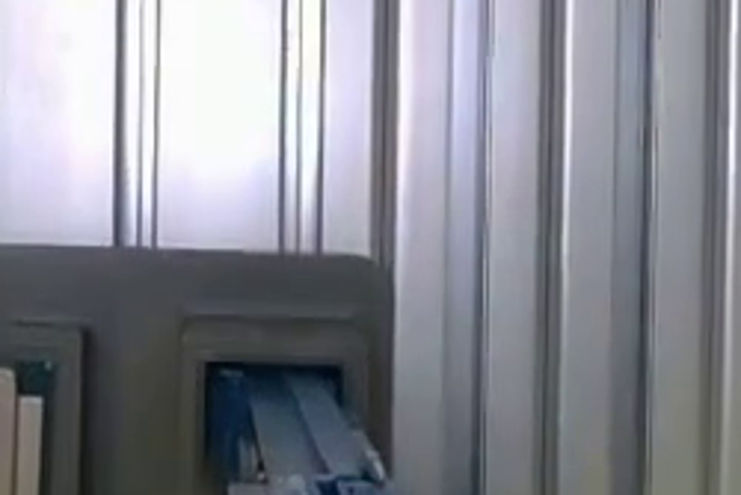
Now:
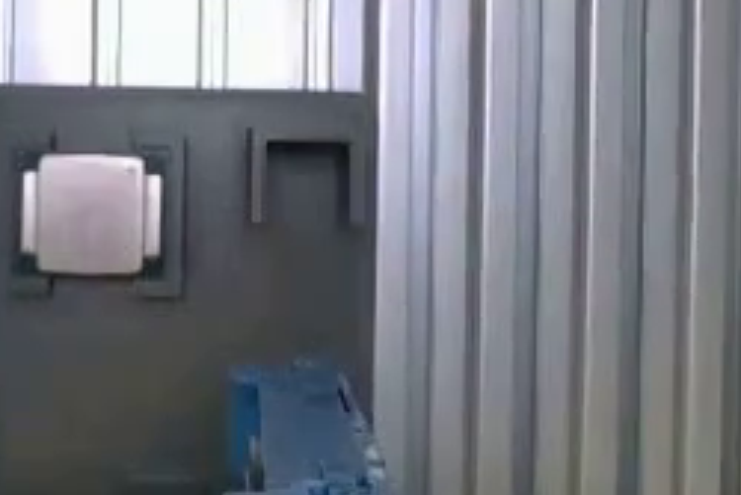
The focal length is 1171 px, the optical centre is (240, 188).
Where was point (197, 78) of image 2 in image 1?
[110, 228]
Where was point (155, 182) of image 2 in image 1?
[34, 408]
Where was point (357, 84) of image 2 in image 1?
[360, 237]
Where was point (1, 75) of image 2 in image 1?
out of view
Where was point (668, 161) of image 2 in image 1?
out of view
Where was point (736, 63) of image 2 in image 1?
out of view
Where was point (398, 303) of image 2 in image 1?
out of view
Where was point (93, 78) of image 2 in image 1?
out of view
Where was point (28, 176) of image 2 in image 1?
out of view
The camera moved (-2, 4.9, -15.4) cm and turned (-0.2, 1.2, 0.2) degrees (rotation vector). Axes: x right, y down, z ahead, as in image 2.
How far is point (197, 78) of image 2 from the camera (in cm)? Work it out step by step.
In image 1: (110, 228)
Lens distortion: small
With the camera's turn undone = (110, 228) rotated by (0.2, -1.2, -0.2) degrees = (85, 225)
Disparity in y = 225 - 78 = 147 px
Pixels from centre = 225 - 188 = 37 px
Depth = (focal length * move down - pixels from centre * move ahead) / disparity = (1171 * 4.9 - 37 * (-15.4)) / 147 = (5737.9 - (-569.8)) / 147 = 6307.7 / 147 = 42.9 cm
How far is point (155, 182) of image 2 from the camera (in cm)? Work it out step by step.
In image 1: (34, 408)
Lens distortion: small
With the camera's turn undone = (34, 408) rotated by (0.2, -1.2, -0.2) degrees = (10, 405)
Disparity in y = 405 - 182 = 223 px
Pixels from centre = 405 - 188 = 217 px
Depth = (focal length * move down - pixels from centre * move ahead) / disparity = (1171 * 4.9 - 217 * (-15.4)) / 223 = (5737.9 - (-3341.8)) / 223 = 9079.7 / 223 = 40.7 cm
